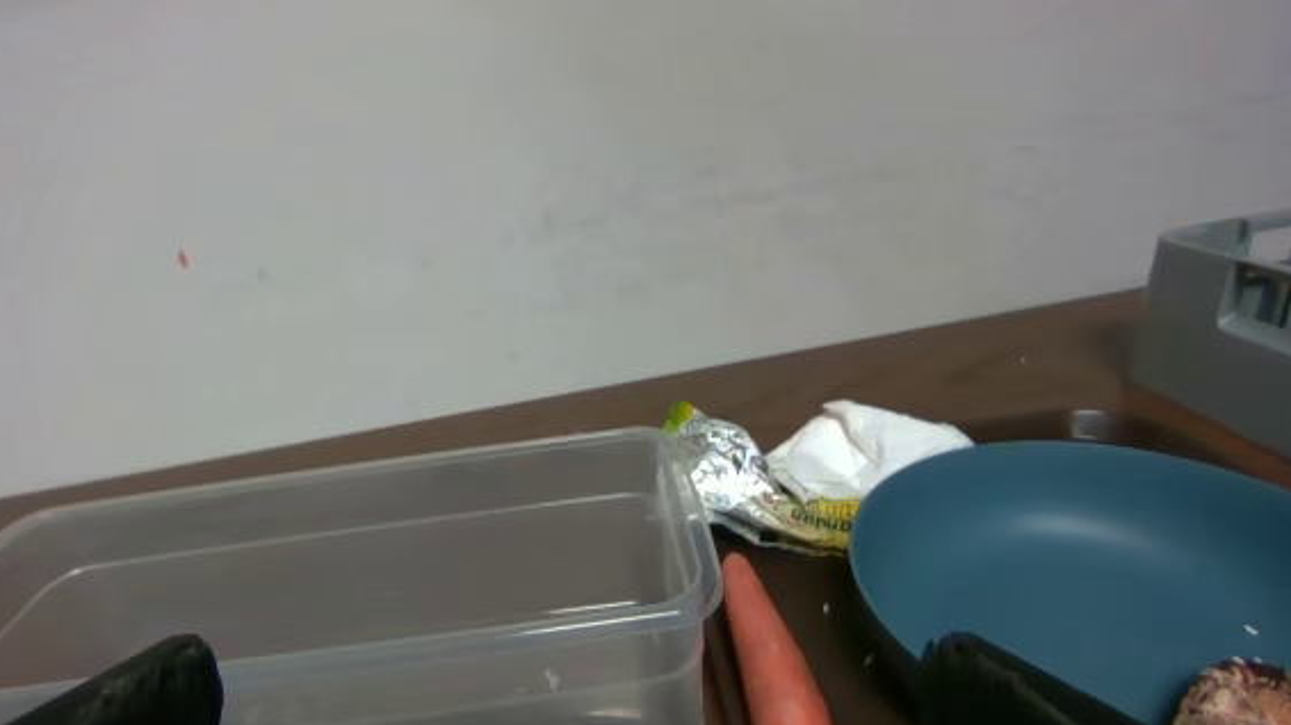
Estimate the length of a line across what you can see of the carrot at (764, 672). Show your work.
True size ≈ 2.7 cm
Endpoints: (741, 680), (804, 659)
Size in pixels = √((804 - 741)² + (680 - 659)²) = 66 px
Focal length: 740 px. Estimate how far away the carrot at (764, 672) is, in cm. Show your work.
Distance = focal length · true size / size in pixels = 740 · 2.7 / 66 = 30.3 cm
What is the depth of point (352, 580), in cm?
37.4
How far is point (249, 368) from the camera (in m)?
0.595
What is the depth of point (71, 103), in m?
0.505
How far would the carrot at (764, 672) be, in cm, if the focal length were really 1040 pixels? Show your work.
Distance = focal length · true size / size in pixels = 1040 · 2.7 / 66 = 42.5 cm
